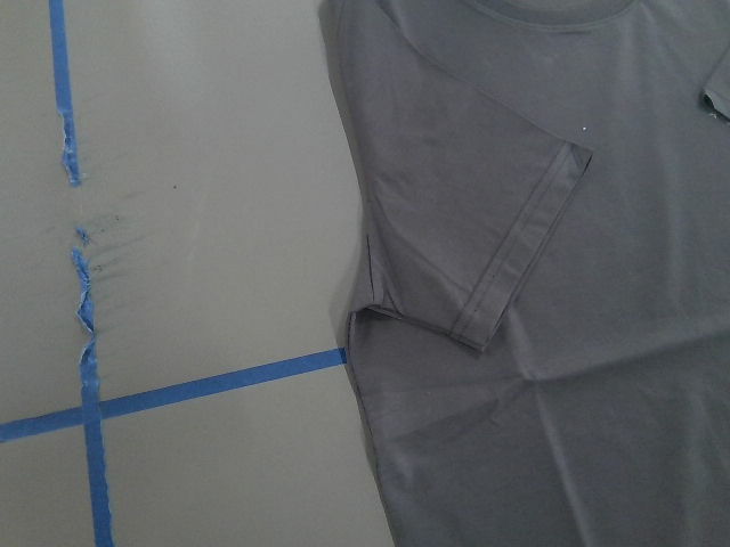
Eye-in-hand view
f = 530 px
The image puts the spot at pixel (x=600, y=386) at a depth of thirty-three centimetres.
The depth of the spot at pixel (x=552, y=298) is thirty-five centimetres.
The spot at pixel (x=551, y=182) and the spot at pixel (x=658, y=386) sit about fifteen centimetres from each other.
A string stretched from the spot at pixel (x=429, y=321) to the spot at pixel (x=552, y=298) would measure eight centimetres.
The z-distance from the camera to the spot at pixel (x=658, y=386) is thirty-four centimetres.
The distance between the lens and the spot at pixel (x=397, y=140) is thirty-seven centimetres.
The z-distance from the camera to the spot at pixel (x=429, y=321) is thirty-three centimetres.
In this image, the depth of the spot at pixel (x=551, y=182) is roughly thirty-seven centimetres.
